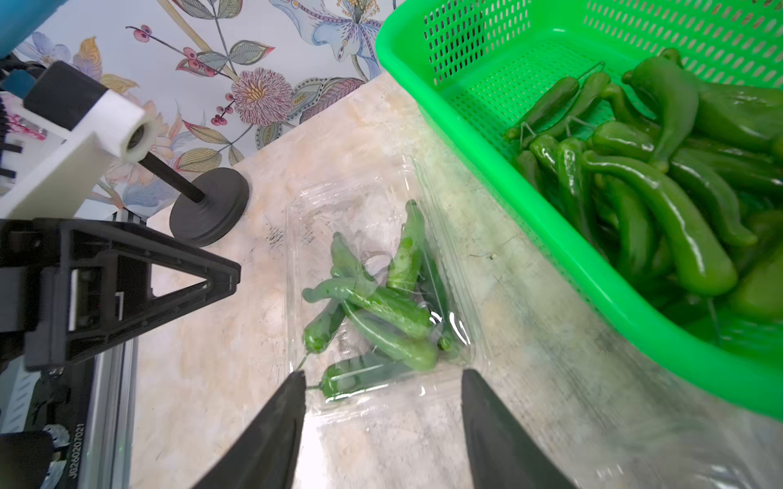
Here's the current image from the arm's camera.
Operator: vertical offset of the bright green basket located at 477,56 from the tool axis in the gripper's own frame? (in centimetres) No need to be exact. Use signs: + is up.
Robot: 12
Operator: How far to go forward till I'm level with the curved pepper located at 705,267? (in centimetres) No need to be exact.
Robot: 6
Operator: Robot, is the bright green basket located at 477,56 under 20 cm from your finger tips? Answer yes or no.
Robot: No
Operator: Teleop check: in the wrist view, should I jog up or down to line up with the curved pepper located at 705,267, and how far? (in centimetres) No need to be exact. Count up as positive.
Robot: 1
